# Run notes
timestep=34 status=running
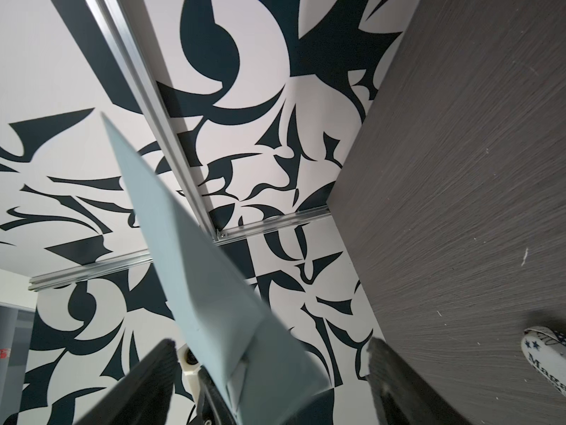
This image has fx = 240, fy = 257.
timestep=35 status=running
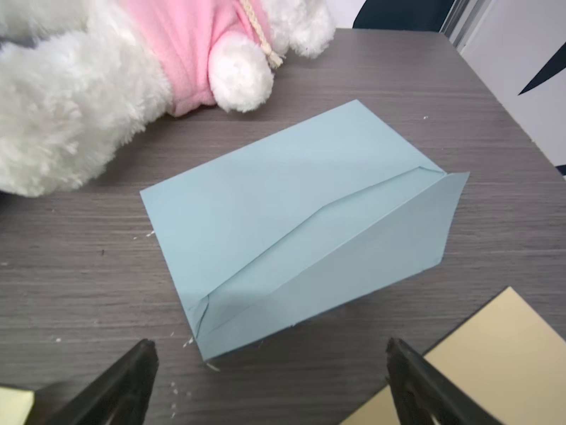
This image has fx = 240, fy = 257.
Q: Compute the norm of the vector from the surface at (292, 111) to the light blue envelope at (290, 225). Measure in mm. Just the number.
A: 119
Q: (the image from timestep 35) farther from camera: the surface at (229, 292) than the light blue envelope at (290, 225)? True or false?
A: False
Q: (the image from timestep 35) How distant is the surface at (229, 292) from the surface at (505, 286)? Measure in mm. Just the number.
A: 171
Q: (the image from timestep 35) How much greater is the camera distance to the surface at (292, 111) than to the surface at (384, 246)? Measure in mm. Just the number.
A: 73
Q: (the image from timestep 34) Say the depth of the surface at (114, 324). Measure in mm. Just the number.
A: 670
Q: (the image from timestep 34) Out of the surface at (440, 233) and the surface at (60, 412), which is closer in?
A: surface at (440, 233)
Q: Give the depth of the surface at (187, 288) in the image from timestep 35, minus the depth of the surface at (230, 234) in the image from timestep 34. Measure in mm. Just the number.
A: -649
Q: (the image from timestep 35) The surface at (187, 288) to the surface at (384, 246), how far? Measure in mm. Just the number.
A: 126
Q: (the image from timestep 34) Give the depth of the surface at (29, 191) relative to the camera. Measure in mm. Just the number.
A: 440
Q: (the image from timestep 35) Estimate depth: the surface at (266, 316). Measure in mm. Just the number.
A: 131
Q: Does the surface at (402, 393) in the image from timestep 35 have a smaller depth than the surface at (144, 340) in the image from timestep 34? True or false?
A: True
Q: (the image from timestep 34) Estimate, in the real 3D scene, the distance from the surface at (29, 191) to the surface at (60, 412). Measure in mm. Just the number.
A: 529
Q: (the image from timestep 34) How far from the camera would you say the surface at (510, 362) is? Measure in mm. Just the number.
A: 323
